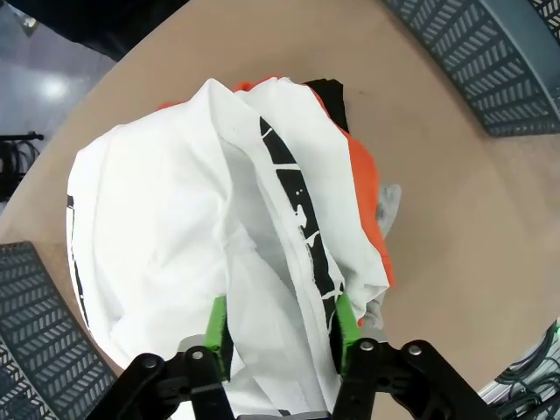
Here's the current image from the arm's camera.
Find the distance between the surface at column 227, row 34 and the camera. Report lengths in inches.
About 11.5 in
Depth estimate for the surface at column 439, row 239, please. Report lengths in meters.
About 0.294 m
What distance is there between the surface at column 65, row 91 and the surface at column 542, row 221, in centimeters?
About 176.0 cm
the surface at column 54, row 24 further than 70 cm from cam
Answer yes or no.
No
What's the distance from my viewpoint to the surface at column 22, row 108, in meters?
About 1.255 m
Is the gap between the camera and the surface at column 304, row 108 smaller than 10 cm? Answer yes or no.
No
